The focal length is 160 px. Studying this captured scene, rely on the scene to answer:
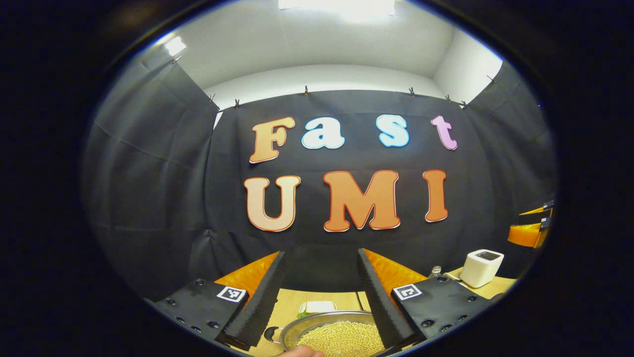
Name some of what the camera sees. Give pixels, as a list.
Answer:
- pot [337,337]

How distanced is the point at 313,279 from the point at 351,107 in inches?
44.99

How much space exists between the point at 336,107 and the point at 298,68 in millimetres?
1690

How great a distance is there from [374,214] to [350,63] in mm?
2446

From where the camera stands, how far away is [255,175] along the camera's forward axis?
0.842m

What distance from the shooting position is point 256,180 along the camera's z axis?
0.821 metres

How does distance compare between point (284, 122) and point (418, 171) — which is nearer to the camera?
point (418, 171)

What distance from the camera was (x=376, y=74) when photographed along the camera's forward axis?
5.316 feet

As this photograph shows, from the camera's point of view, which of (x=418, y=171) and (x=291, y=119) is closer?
(x=418, y=171)

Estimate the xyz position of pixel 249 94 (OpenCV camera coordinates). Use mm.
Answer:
(-899, -1318, 1718)

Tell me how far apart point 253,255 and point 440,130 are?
4.592ft

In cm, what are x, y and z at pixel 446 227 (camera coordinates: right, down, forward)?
(68.1, 28.0, 58.0)

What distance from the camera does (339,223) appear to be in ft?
2.308

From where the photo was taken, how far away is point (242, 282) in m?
0.084

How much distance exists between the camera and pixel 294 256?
0.705m

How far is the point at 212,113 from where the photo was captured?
101.0cm

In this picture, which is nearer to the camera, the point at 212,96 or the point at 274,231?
the point at 274,231

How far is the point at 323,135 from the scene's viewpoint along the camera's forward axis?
33.07 inches
